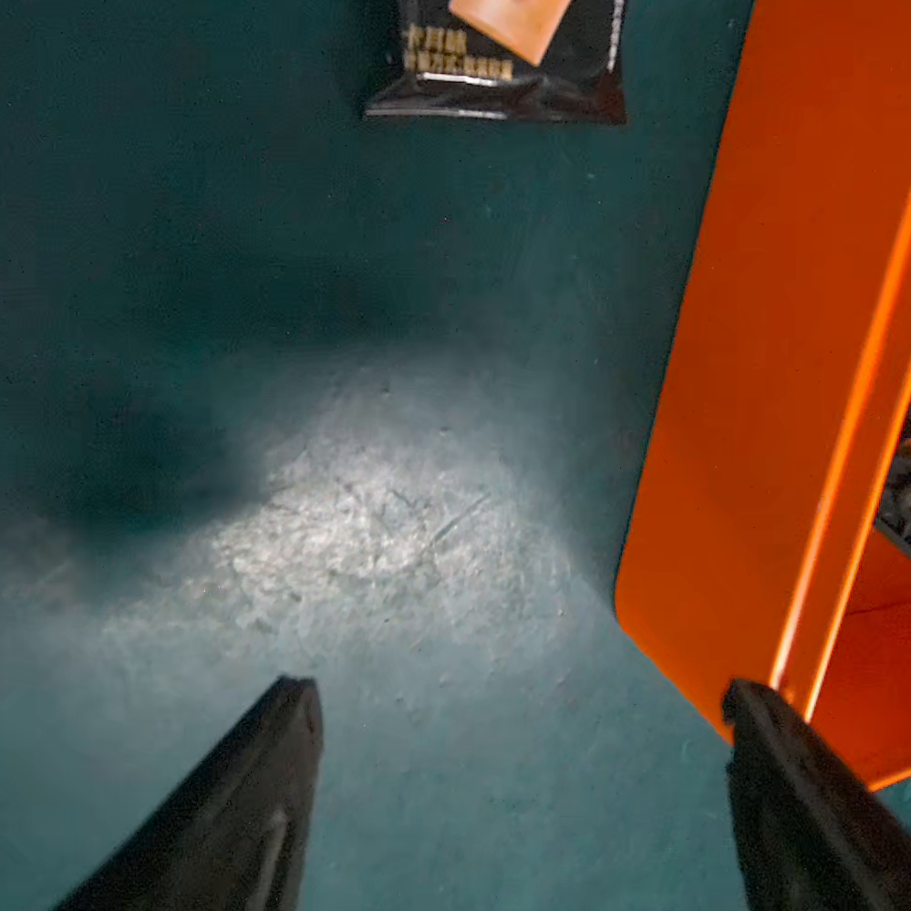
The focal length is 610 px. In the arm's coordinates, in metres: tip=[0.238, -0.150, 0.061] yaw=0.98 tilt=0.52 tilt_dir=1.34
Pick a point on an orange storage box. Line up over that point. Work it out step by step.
Orange storage box: pixel (864, 293)
Going straight down, the gripper lands at: (419, 555)
Offset right in the image ≈ 0.075 m
Offset up in the image ≈ 0.057 m
Image right, in the arm's axes = (cos(yaw), sin(yaw)) = (cos(0.98), sin(0.98)) = (0.557, 0.830)
Image up, in the arm's axes = (-sin(yaw), cos(yaw)) = (-0.830, 0.557)
Move = offset right × image right + offset up × image up = 0.075 × (0.557, 0.830) + 0.057 × (-0.830, 0.557) = (-0.006, 0.094) m
Target = tip + move = (0.238, -0.150) + (-0.006, 0.094) = (0.232, -0.056) m
Length of the move = √((-0.006)² + 0.094²) = 0.094 m
Lined up to begin with (within 0.02 m)? 0.094 ≥ 0.02, so no
